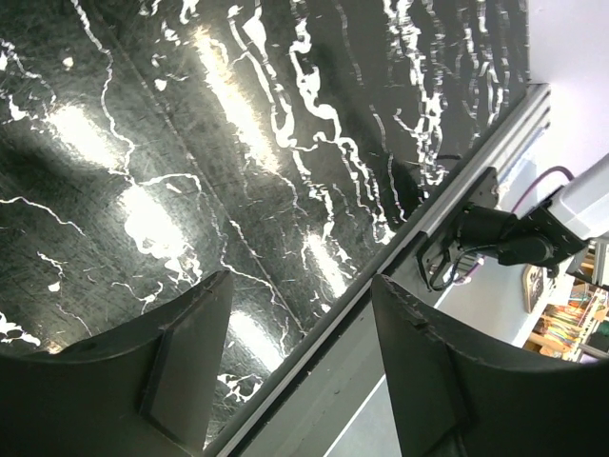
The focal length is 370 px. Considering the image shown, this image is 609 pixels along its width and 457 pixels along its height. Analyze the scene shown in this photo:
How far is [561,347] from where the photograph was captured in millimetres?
2758

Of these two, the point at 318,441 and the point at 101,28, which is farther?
the point at 318,441

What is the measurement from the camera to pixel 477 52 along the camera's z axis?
0.45 meters

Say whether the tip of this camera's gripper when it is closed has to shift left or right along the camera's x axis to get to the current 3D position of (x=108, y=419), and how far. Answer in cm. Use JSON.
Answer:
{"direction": "left", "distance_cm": 3.1}

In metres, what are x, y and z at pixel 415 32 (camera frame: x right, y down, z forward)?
(0.109, -0.199, 0.367)

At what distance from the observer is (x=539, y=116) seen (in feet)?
2.04

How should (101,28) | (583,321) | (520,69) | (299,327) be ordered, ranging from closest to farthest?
(101,28) < (299,327) < (520,69) < (583,321)

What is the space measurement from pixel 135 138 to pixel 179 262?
8.9cm

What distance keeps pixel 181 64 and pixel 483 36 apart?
39.2cm

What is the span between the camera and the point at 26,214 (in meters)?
0.20

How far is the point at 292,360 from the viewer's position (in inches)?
14.46

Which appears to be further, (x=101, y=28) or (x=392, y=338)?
(x=101, y=28)

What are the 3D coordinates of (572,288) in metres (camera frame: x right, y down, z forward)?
(2.186, 0.459, 3.011)

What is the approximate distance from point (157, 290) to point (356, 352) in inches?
10.08

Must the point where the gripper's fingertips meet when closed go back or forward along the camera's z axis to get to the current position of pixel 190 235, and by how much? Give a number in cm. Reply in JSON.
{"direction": "forward", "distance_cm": 11.5}

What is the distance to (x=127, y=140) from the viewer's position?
0.22 metres

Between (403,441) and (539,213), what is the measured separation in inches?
15.35

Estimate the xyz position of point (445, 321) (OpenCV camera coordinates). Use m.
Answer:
(0.035, 0.023, 0.093)

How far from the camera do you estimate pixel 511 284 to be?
721 millimetres

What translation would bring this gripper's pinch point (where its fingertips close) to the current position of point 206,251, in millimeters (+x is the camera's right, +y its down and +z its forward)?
(-72, -5, 127)

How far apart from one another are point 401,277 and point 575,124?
467mm

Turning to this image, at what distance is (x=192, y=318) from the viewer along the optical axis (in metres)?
0.10

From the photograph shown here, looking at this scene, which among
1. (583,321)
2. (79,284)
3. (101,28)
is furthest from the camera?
(583,321)

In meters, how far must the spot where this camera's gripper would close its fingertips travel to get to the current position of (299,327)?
0.22

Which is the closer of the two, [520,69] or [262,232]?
[262,232]

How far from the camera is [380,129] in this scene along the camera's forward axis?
1.208ft

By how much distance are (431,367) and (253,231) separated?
230 mm
